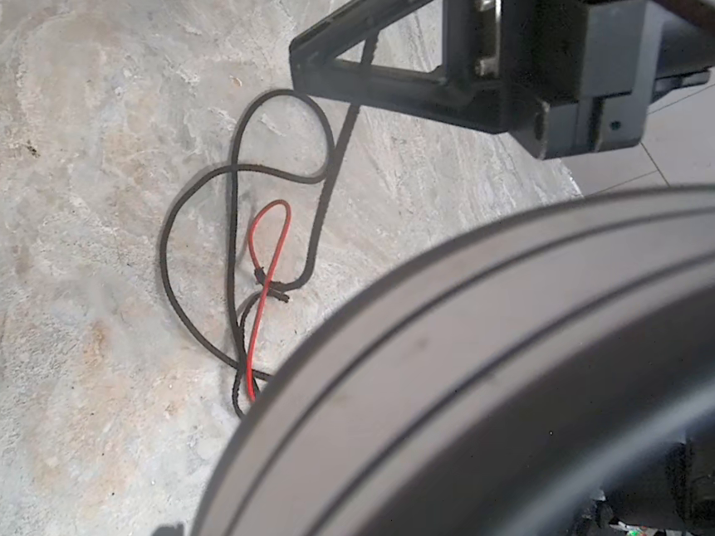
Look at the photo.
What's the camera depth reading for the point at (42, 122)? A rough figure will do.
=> Looks like 310 millimetres.
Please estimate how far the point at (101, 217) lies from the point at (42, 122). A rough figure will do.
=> About 69 millimetres apart.
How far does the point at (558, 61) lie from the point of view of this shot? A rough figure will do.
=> 205 millimetres from the camera.
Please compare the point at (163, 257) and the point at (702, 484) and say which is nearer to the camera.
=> The point at (163, 257) is nearer.
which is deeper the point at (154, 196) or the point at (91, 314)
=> The point at (154, 196) is the farther one.
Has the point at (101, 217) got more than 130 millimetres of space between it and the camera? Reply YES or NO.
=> YES
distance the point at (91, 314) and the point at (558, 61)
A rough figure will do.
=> Approximately 257 millimetres.
